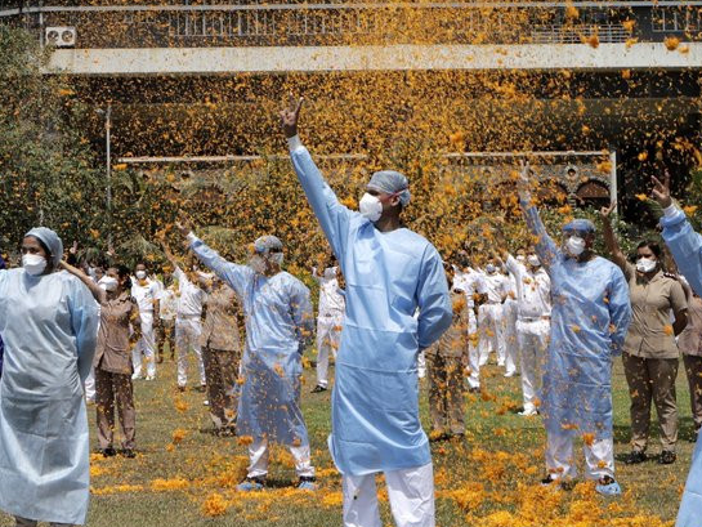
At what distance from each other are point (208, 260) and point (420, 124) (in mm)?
28110

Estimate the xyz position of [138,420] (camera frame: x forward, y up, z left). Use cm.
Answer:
(1716, -203, 275)

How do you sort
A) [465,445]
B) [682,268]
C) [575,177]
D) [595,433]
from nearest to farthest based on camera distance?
[682,268]
[595,433]
[465,445]
[575,177]

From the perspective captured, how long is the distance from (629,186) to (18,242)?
29.9 meters

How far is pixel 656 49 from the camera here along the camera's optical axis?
179 ft

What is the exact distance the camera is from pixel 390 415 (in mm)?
7785

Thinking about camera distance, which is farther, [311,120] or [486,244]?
[311,120]

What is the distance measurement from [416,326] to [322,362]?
13531 millimetres

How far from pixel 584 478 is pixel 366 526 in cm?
376

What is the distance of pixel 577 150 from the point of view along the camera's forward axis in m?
60.1

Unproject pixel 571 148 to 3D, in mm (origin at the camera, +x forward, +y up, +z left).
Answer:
(60274, 5308, -10198)

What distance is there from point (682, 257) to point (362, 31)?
1890 inches

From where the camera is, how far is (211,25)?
55801mm

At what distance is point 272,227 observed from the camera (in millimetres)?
36405

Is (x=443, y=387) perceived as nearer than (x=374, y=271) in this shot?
No

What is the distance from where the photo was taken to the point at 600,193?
61.2 meters

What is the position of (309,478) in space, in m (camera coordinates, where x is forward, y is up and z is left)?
(11.32, -1.84, 0.35)

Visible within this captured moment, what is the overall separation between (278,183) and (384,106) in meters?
11.2

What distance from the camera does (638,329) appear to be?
1291cm

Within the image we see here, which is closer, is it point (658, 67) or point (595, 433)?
point (595, 433)

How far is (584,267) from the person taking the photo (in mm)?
11221

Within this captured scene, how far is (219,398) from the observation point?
50.1 ft

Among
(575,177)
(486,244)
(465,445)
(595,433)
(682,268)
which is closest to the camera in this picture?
(682,268)
